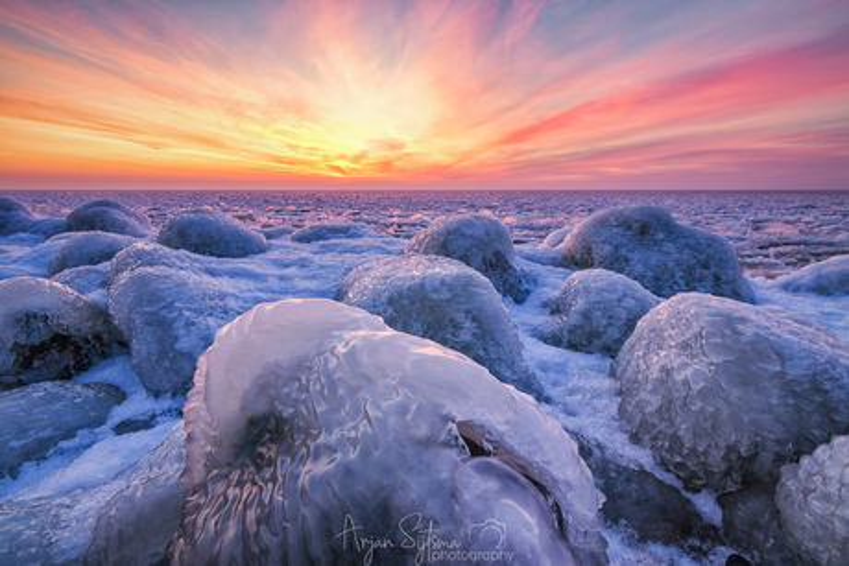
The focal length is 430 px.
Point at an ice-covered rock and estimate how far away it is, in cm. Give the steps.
Position in the image: (443, 310)
Edge pixels: (360, 266), (539, 386)
Apparent span = √((539 − 360)² + (386 − 266)²) = 216 px
Actual span ≈ 62.0 cm
Depth = focal length × actual span ÷ apparent span = 430 × 62.0 ÷ 216 = 123.4 cm
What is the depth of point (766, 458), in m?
0.806
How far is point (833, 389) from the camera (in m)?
0.827
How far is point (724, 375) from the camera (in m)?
0.872
